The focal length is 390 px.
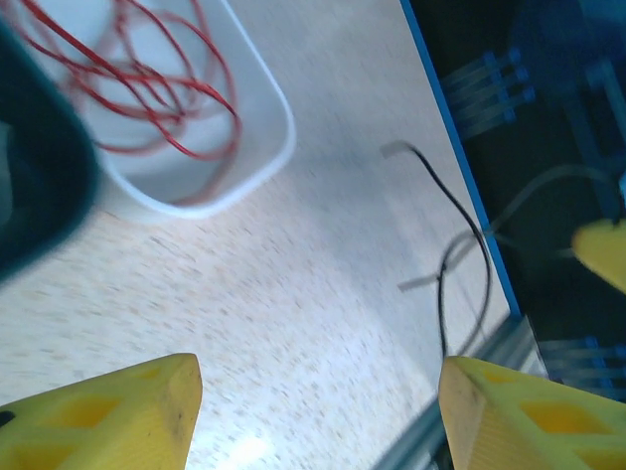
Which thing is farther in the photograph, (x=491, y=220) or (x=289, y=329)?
(x=491, y=220)

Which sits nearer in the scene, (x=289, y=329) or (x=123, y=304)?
(x=123, y=304)

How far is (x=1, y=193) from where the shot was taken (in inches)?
8.43

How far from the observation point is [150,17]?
1.034ft

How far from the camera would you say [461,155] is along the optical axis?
73.7 centimetres

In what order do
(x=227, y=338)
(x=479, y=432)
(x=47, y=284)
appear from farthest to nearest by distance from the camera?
(x=227, y=338)
(x=47, y=284)
(x=479, y=432)

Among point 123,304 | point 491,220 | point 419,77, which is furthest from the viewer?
point 491,220

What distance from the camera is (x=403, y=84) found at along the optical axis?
2.045 ft

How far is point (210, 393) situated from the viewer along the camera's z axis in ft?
0.905

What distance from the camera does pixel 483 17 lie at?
684 mm

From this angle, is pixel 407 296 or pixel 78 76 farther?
pixel 407 296

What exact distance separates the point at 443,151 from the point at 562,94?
0.685 feet

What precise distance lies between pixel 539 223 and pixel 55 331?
730mm

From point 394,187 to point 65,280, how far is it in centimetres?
40.1

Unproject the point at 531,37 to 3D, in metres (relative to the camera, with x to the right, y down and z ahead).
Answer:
(0.367, -0.333, 0.643)

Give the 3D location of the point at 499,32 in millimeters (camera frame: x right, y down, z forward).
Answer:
(328, -357, 672)

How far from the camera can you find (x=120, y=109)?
0.905 ft

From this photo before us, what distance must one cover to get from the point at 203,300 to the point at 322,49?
1.178 feet

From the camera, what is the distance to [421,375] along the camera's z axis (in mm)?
455

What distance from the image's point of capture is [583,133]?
62.1cm

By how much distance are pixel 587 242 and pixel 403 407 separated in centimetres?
26.2

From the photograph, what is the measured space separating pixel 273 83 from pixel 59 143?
0.164m

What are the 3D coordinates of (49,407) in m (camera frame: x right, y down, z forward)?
(-0.045, 0.030, 0.066)
